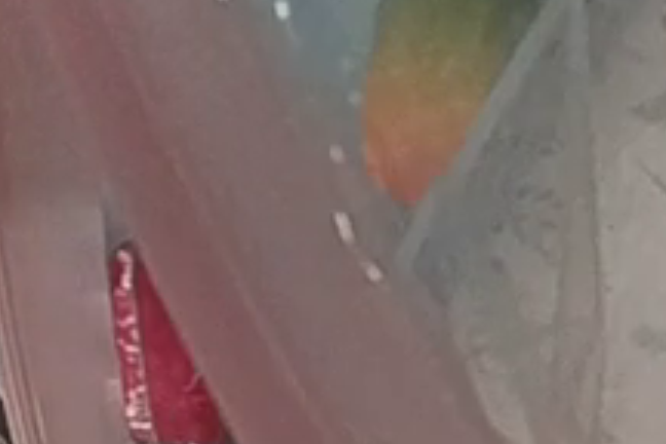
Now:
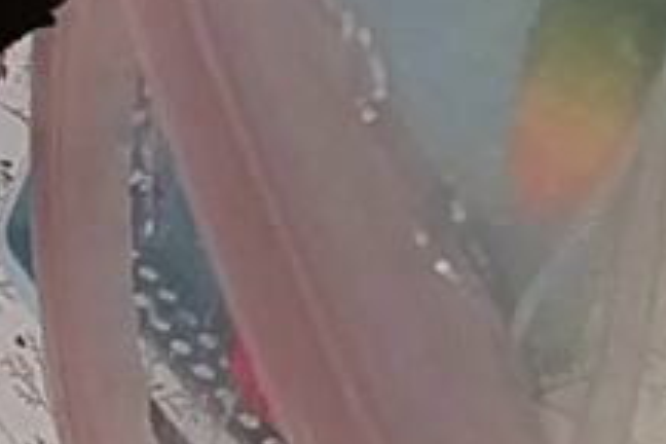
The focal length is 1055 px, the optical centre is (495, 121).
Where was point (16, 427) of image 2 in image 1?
out of view
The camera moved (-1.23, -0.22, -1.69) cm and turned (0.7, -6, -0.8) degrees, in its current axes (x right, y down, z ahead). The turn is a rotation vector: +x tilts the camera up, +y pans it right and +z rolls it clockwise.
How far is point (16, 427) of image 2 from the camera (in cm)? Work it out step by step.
Match in image 1: out of view, so can't triangulate
Estimated depth ≈ 52.0 cm
